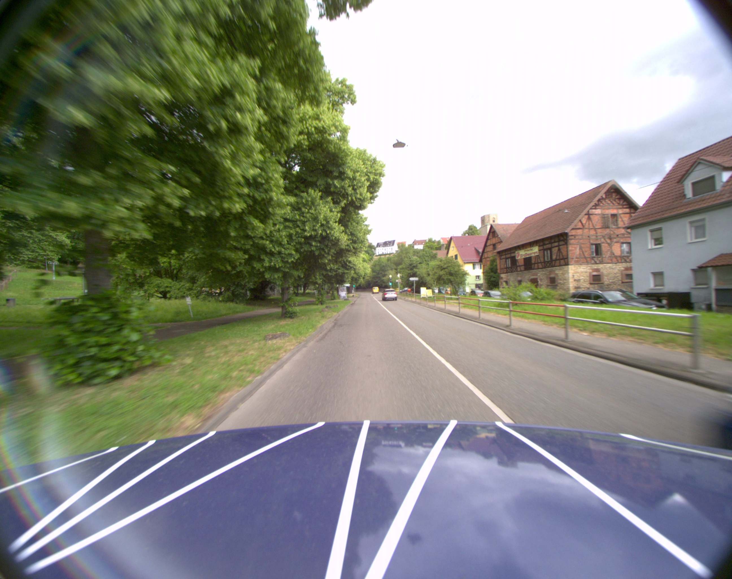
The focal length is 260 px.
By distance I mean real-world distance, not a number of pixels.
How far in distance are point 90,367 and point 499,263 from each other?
4056cm

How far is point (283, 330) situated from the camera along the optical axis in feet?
34.9

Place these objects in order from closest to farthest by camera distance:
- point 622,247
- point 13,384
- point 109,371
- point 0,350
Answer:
1. point 109,371
2. point 13,384
3. point 0,350
4. point 622,247

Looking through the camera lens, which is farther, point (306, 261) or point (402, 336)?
point (306, 261)

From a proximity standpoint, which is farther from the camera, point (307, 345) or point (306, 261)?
point (306, 261)

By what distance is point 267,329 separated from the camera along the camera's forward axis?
11300 millimetres

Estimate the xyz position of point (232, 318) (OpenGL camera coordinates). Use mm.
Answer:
(-9364, -1791, -17827)

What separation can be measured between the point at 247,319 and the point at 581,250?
30.6 metres

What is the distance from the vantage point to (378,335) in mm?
9502

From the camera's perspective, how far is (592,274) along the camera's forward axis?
82.7 feet

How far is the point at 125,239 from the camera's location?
315 centimetres

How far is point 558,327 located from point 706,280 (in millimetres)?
14370

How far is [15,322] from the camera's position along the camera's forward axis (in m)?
15.3

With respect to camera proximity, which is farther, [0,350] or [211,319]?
[211,319]

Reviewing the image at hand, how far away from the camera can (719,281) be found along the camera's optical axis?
44.5ft

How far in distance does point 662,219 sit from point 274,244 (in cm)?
2368

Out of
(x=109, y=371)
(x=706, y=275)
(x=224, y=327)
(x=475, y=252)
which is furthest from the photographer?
(x=475, y=252)

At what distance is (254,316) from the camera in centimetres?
1882

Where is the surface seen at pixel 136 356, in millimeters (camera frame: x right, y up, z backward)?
(-4185, -1158, -4655)

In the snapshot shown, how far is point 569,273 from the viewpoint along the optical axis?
25214mm

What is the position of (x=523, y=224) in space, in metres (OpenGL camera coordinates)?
(21.88, 9.44, -36.11)

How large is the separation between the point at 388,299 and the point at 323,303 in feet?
28.2

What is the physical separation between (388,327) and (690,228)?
19624 millimetres
